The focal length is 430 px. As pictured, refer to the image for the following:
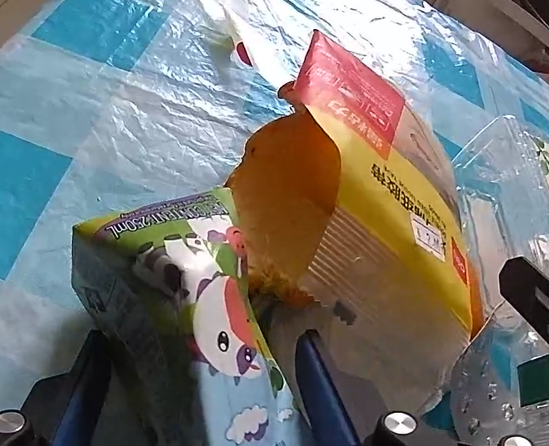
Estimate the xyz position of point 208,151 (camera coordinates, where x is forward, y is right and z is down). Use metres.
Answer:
(0.176, -0.027, -0.030)

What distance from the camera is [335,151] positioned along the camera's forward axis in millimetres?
123

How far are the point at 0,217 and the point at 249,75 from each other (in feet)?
0.45

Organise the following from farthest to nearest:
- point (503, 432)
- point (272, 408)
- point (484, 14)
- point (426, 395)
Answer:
point (484, 14) > point (503, 432) > point (426, 395) > point (272, 408)

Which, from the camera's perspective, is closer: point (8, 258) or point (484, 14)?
point (8, 258)

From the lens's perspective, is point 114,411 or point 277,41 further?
point 277,41

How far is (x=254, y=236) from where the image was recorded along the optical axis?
5.11 inches

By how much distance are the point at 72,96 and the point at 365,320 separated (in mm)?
147

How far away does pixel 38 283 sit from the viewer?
12.4 cm

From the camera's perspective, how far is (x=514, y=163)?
177 millimetres

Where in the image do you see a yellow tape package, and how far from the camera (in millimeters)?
(383, 198), 126 millimeters

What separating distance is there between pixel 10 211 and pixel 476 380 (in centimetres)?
19.9

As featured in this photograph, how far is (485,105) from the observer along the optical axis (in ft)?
0.95

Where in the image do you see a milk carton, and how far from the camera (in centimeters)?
[217,357], 8.0 centimeters

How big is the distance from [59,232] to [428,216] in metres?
0.13

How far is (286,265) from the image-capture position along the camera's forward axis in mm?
123

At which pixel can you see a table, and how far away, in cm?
[10,171], 13.7 cm

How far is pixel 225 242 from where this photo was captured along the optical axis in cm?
9.5

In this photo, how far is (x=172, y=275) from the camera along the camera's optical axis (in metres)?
0.08

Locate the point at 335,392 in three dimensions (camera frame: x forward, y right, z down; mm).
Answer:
(90, 15, 38)
